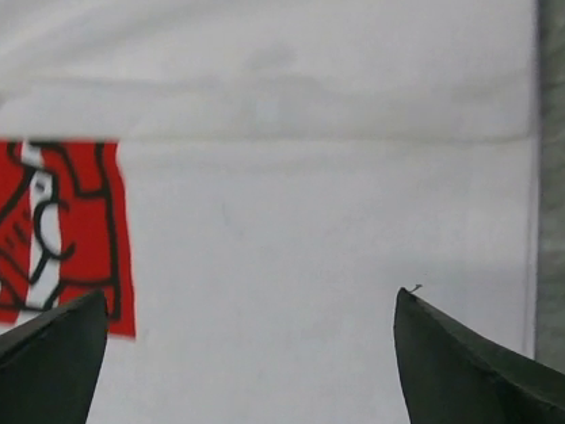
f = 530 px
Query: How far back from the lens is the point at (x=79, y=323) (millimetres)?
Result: 126 millimetres
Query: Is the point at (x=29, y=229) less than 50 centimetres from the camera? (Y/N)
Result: Y
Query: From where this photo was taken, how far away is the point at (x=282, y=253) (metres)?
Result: 0.286 metres
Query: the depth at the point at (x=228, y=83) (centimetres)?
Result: 28.8 centimetres
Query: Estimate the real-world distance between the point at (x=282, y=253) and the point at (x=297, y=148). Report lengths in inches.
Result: 2.2 inches
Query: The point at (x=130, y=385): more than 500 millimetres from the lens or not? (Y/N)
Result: N
